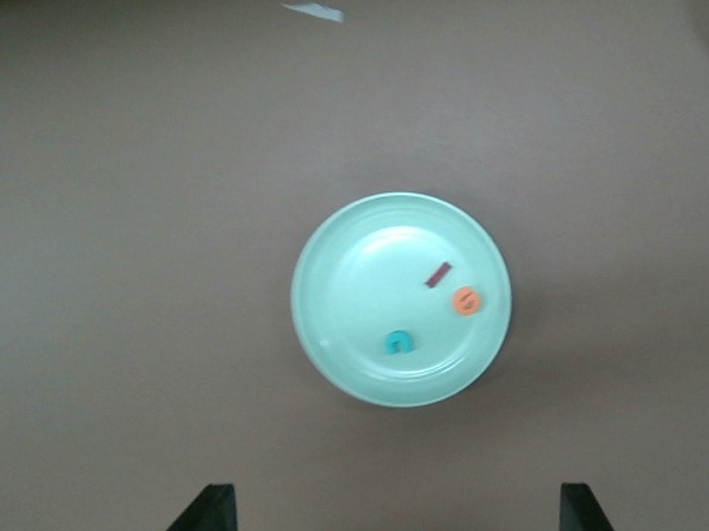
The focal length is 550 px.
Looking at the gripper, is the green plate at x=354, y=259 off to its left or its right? It's left for the green plate at x=354, y=259.
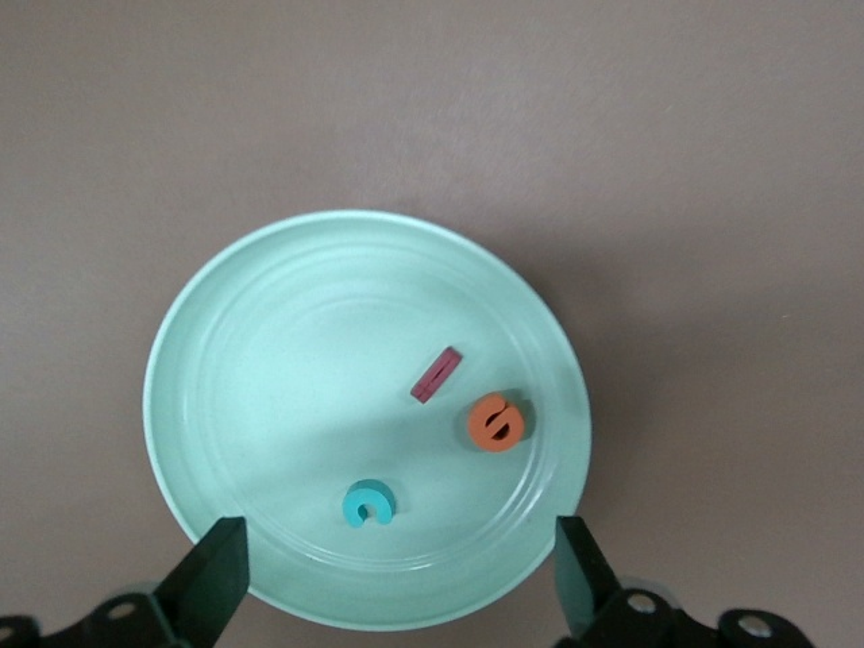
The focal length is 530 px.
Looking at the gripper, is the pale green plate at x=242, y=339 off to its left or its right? It's left for the pale green plate at x=242, y=339.
